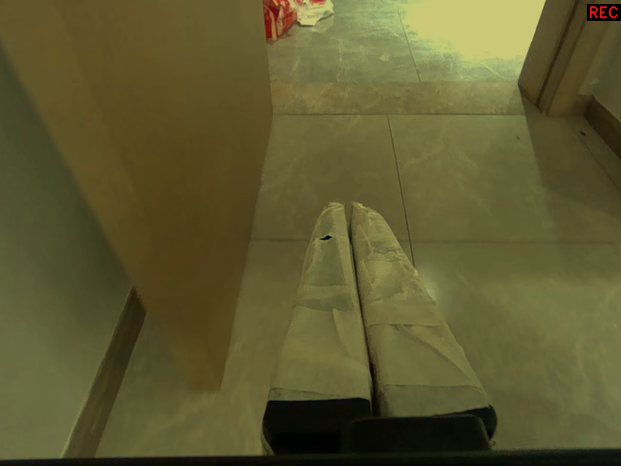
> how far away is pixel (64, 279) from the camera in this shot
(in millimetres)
Roughly 647 mm
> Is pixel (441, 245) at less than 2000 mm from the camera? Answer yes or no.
Yes
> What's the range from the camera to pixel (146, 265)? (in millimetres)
Roughly 513 mm
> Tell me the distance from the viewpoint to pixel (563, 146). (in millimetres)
Roughly 1334 mm
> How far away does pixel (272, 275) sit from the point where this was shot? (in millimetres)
Roughly 987 mm
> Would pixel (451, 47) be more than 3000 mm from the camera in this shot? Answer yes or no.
No
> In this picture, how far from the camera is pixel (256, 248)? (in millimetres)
Roughly 1050 mm
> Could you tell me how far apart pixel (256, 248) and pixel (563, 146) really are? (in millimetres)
Roughly 1023 mm
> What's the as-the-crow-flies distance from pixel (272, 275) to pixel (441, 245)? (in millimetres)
Roughly 421 mm
